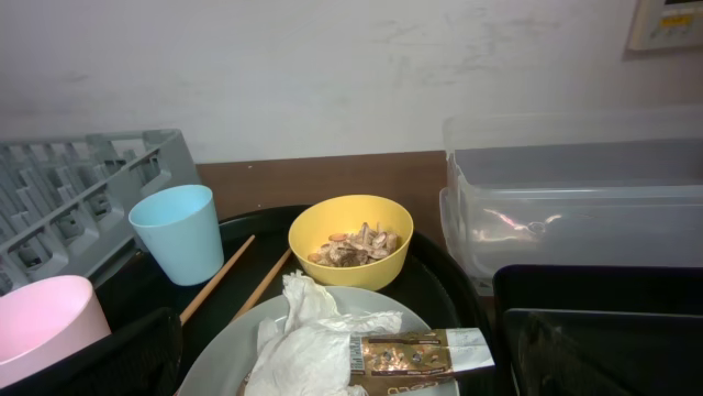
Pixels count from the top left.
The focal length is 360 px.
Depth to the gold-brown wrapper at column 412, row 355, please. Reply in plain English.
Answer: The gold-brown wrapper at column 412, row 355 sits about 22.4 centimetres away.
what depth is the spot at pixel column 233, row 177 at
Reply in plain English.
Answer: Estimated at 59.5 centimetres.
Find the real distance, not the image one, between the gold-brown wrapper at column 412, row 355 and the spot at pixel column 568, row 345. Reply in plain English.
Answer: approx 16.5 centimetres
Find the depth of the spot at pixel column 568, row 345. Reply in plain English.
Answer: Roughly 7.4 centimetres.
